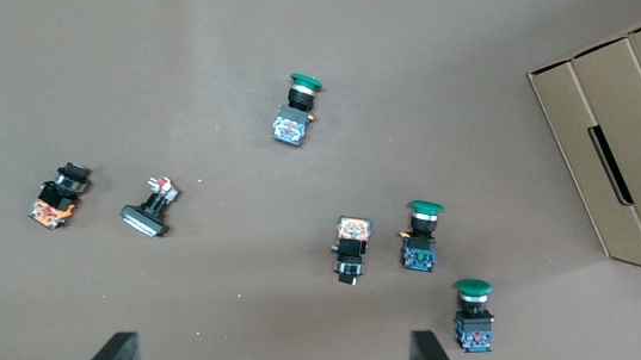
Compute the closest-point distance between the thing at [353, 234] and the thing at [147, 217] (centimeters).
18.6 cm
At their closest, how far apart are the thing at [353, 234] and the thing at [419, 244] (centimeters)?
3.6 cm
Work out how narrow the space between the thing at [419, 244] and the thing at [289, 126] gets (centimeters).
14.5 cm
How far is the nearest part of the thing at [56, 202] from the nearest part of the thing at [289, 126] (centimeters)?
21.6 cm
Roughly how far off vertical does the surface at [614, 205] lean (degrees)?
1°
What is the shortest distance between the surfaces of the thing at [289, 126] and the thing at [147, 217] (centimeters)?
12.7 cm
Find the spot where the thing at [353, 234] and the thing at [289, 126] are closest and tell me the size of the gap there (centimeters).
9.5 cm
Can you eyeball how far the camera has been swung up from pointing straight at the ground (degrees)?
2°
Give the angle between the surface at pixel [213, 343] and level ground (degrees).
0°
